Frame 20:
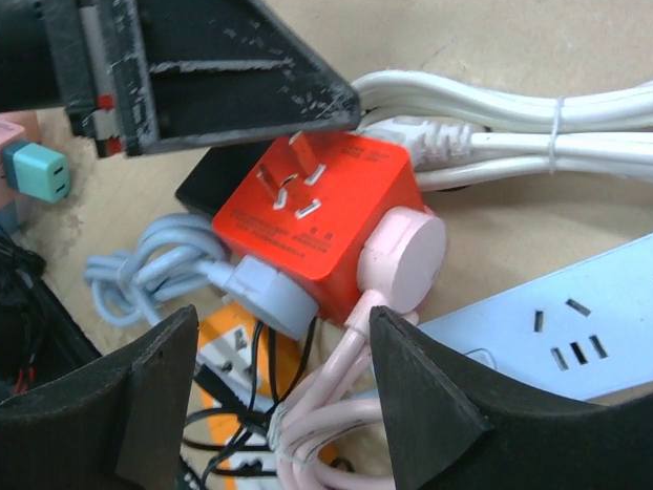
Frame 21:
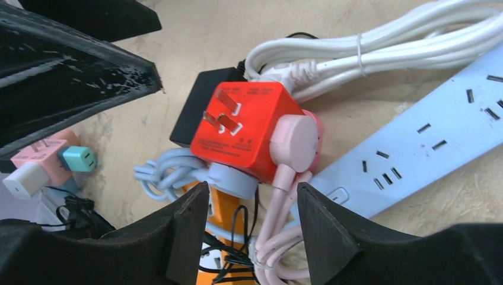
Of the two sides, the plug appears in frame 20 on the left.
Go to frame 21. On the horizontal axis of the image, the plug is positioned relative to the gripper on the left.
